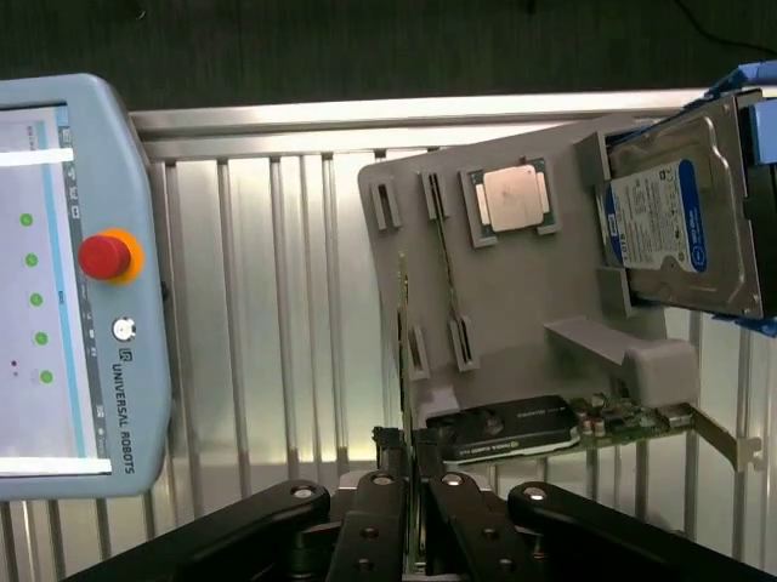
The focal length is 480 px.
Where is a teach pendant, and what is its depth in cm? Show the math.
Location: (73, 279)
Edge pixels: (85, 74), (85, 497)
Apparent span = 497 - 74 = 423 px
Physical span ≈ 29.7 cm
Distance = focal length × physical span / apparent span = 480 × 29.7 / 423 = 33.7 cm
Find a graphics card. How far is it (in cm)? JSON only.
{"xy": [522, 429], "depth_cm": 29.9}
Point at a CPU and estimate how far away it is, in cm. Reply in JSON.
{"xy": [512, 200], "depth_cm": 33.7}
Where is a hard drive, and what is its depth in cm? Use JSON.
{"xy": [680, 218], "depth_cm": 25.1}
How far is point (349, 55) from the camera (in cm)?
116.5
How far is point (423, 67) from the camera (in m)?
1.168
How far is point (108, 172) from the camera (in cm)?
32.0
